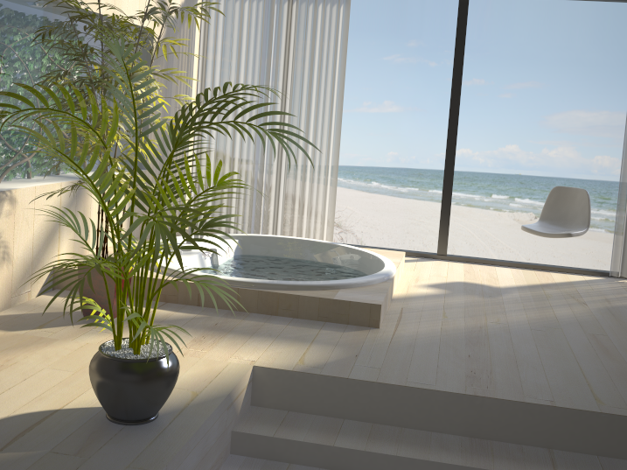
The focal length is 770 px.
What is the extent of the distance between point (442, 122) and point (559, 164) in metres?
2.48

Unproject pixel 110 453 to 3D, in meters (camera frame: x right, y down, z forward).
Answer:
(-0.61, 0.66, 2.40)

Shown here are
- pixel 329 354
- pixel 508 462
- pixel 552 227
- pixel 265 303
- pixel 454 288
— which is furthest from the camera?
pixel 552 227

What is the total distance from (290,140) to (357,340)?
151cm

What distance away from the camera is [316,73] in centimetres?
598

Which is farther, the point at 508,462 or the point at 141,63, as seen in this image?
the point at 508,462

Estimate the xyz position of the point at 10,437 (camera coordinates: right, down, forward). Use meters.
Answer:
(-0.94, 0.63, 2.47)

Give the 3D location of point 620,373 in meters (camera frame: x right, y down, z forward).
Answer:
(1.39, 0.62, 3.55)

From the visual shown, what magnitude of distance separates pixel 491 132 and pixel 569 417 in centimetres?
1331

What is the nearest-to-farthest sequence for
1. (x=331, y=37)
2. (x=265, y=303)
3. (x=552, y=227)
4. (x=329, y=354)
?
(x=329, y=354), (x=265, y=303), (x=552, y=227), (x=331, y=37)

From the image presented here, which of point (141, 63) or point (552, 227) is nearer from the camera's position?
point (141, 63)

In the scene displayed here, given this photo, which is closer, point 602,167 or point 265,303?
point 265,303

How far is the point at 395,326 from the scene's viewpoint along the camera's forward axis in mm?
4068

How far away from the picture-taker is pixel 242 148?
613 centimetres

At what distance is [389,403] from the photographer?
3.20 meters

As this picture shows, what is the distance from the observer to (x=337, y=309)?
403cm

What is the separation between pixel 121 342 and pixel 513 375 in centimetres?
170

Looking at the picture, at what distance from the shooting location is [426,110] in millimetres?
15935

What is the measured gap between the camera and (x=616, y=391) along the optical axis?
330cm

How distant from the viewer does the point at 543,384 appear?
3322mm

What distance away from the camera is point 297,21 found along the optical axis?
5900mm

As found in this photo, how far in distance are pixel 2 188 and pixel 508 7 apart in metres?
13.5

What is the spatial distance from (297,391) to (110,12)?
8.72ft
